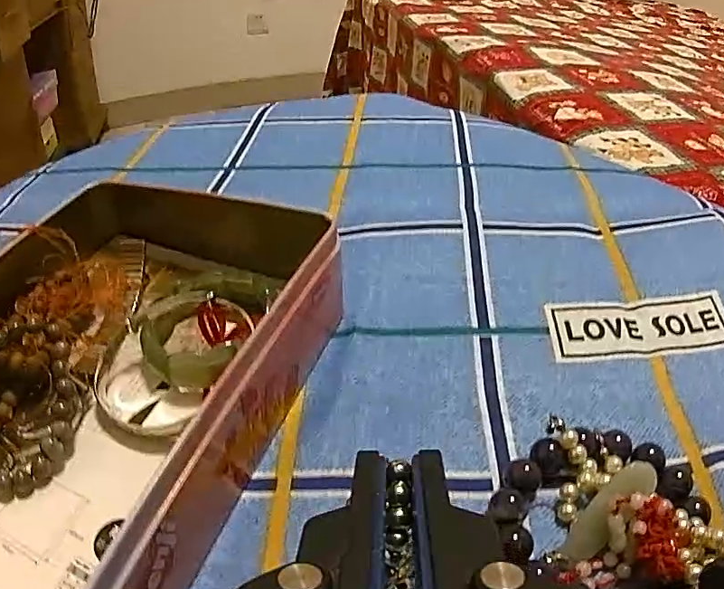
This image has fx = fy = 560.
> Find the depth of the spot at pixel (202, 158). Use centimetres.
Maybe 37.9cm.
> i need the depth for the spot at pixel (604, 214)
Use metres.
Estimated at 0.310m.
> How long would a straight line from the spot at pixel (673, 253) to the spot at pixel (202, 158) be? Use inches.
Roughly 12.3in in a straight line.
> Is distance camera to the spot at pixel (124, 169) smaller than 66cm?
yep
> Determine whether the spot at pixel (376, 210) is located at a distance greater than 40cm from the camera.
nope
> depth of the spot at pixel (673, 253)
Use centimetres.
Close to 27.0cm.
